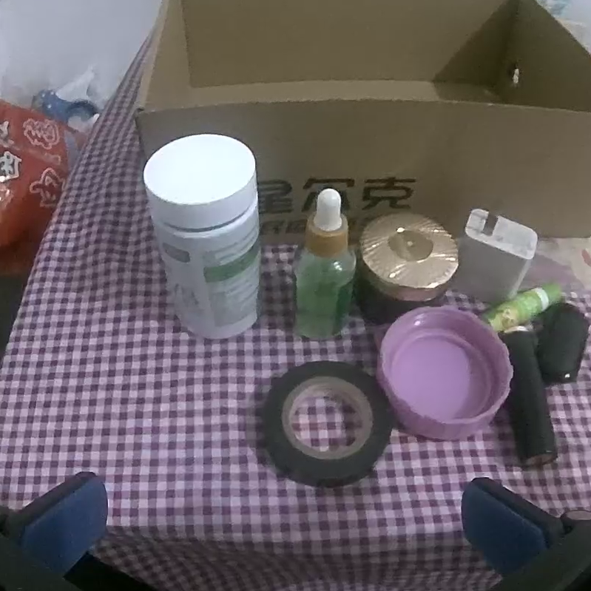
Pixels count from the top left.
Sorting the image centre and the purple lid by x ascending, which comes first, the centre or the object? The centre.
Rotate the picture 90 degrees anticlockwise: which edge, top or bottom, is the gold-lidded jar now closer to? Top.
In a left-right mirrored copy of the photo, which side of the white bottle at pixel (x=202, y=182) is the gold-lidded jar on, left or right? Left.
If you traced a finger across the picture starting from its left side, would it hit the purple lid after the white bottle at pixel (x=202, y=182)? Yes.
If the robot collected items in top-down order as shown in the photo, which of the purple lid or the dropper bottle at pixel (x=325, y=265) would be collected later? The purple lid.
